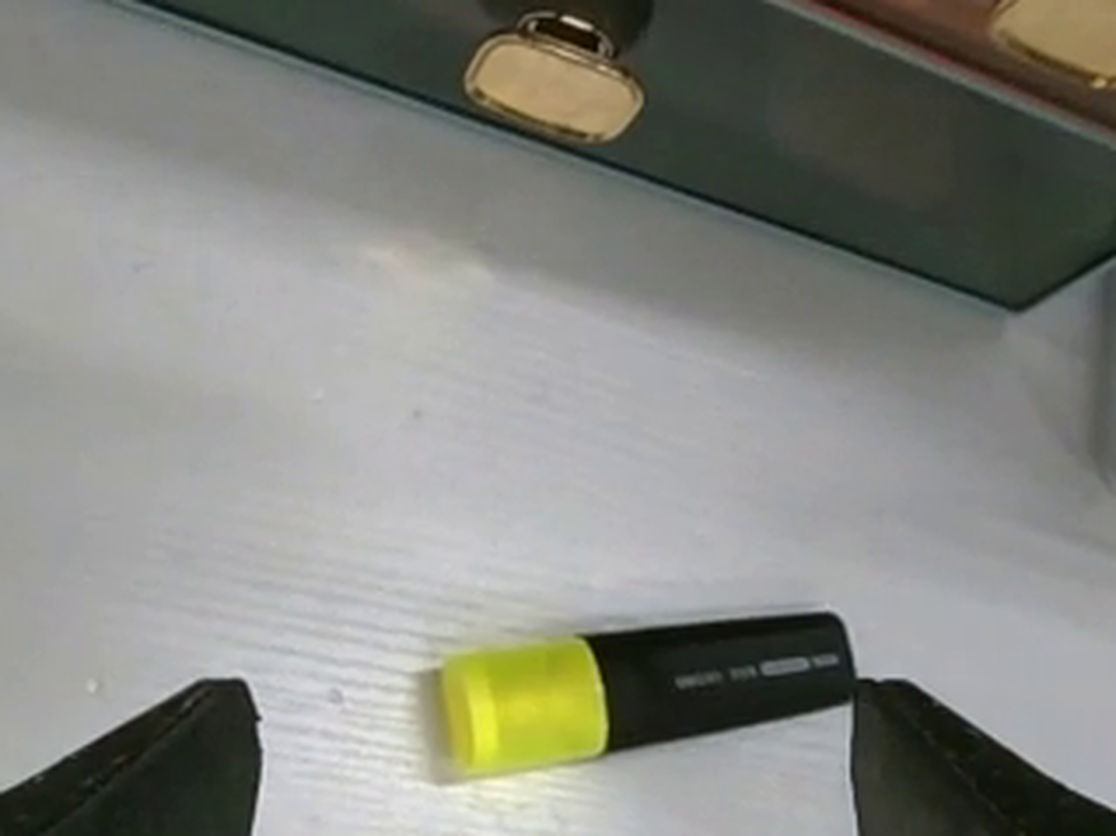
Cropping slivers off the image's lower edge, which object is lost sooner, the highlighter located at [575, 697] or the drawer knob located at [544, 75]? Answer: The highlighter
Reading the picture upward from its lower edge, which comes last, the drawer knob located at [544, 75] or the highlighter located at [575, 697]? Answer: The drawer knob
